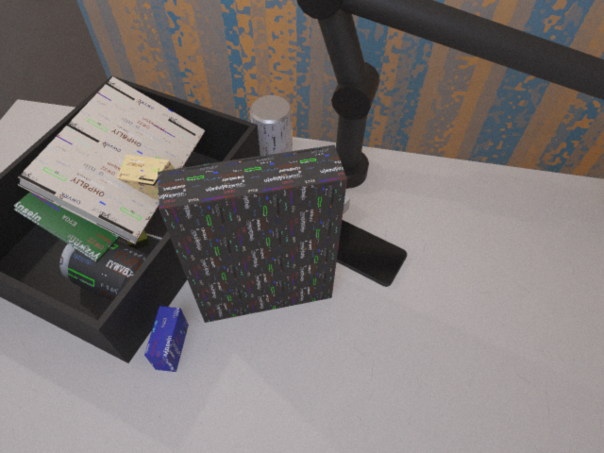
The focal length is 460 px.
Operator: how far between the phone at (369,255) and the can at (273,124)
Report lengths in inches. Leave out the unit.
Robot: 10.9
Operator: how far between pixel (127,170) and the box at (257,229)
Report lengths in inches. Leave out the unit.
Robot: 10.2
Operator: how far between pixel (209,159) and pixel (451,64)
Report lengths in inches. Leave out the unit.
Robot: 24.6
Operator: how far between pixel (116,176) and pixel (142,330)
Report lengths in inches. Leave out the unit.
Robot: 8.8
